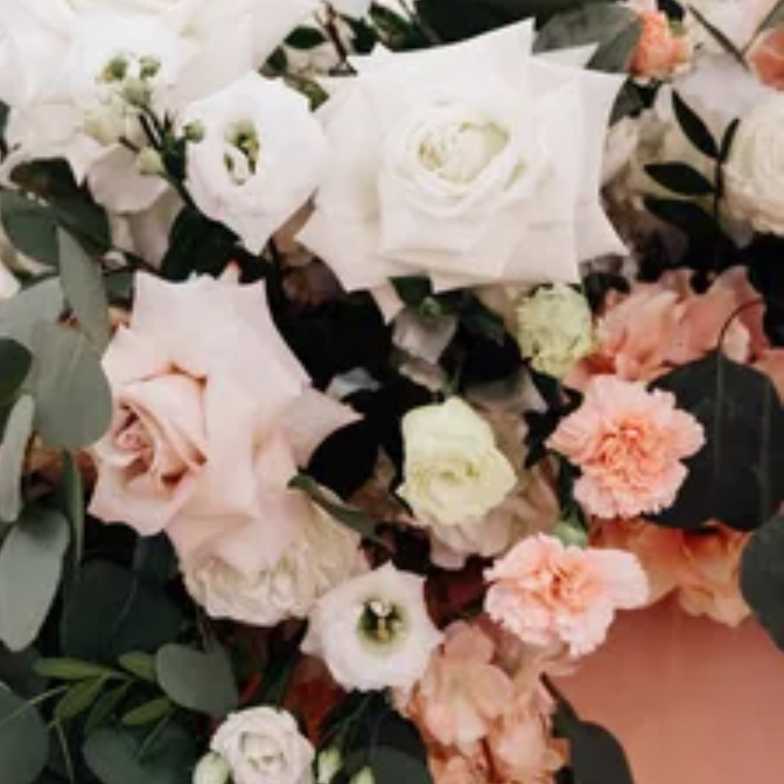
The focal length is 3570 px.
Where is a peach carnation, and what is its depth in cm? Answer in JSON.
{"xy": [561, 593], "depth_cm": 113.9}
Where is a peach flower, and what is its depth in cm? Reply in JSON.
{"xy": [204, 411], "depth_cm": 115.8}
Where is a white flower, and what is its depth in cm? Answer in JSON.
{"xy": [127, 5], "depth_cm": 121.5}
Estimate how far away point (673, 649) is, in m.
1.29
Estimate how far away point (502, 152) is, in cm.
113.6
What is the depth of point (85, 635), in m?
1.20
